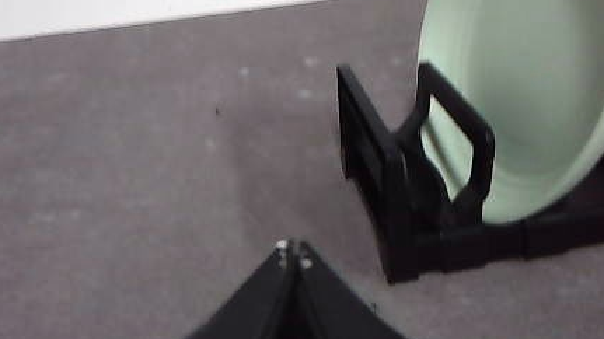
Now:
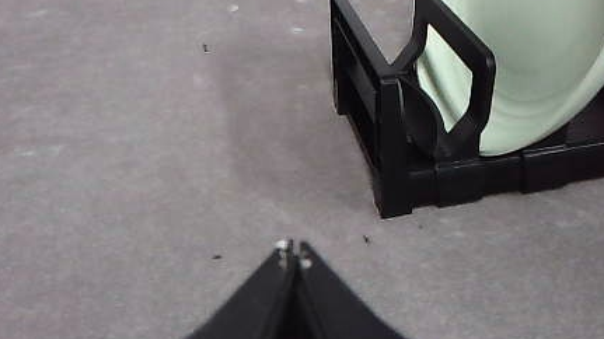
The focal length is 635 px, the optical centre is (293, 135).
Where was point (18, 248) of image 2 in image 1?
[39, 314]
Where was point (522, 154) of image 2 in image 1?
[523, 222]
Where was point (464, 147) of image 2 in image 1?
[467, 216]
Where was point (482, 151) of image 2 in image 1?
[485, 220]
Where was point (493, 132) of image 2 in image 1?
[495, 201]
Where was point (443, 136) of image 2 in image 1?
[447, 205]
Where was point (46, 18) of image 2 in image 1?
[64, 83]
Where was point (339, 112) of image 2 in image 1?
[347, 177]
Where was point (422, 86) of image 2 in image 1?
[426, 153]
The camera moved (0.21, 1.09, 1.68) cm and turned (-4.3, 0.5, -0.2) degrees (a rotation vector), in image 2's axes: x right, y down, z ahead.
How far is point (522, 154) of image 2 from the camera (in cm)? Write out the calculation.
Match in image 1: (523, 222)
Lens distortion: small
Corrected for the turn = (523, 222) rotated by (4.3, -0.5, 0.2) degrees = (515, 174)
Disparity in y = 174 - 154 = 20 px
Pixels from centre = 174 - 135 = 39 px
Depth = (focal length * move down - pixels from centre * move ahead) / disparity = (635 * 1.09 - 39 * 1.68) / 20 = (692.15 - 65.52) / 20 = 626.63 / 20 = 31.3 cm
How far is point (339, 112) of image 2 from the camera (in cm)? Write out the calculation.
Match in image 1: (347, 177)
Lens distortion: small
Corrected for the turn = (347, 177) rotated by (4.3, -0.5, 0.2) degrees = (341, 129)
Disparity in y = 129 - 112 = 17 px
Pixels from centre = 129 - 135 = -6 px
Depth = (focal length * move down - pixels from centre * move ahead) / disparity = (635 * 1.09 - (-6) * 1.68) / 17 = (692.15 - (-10.08)) / 17 = 702.23 / 17 = 41.3 cm
